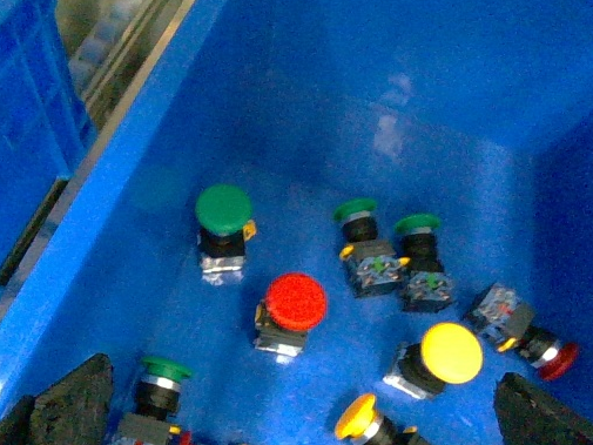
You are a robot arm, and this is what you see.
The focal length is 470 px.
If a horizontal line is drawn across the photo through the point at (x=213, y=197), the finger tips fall below it.
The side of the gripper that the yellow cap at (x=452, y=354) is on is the right.
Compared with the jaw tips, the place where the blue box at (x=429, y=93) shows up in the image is higher.
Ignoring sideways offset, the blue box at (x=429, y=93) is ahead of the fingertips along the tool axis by 15.7 inches.
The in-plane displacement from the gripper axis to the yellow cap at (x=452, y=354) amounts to 4.4 inches right and 4.6 inches down.
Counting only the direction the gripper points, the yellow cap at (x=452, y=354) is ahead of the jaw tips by 5.8 inches.
